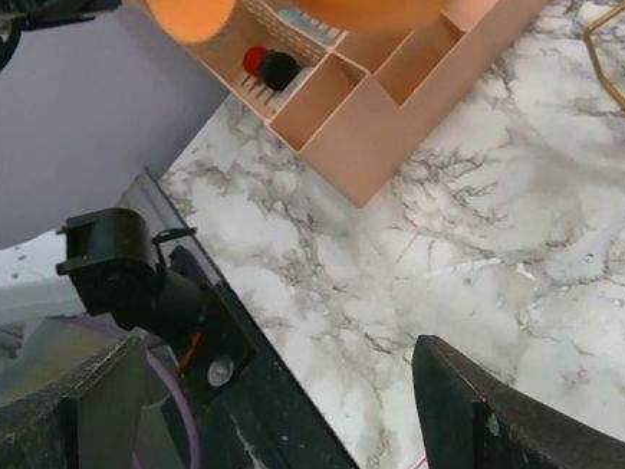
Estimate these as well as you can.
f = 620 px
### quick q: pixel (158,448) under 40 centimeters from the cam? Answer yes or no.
no

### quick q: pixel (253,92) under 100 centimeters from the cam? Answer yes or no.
yes

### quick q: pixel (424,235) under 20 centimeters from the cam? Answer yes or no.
no

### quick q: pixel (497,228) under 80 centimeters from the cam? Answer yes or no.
yes

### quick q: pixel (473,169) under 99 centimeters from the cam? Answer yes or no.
yes

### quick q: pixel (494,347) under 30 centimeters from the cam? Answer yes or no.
no

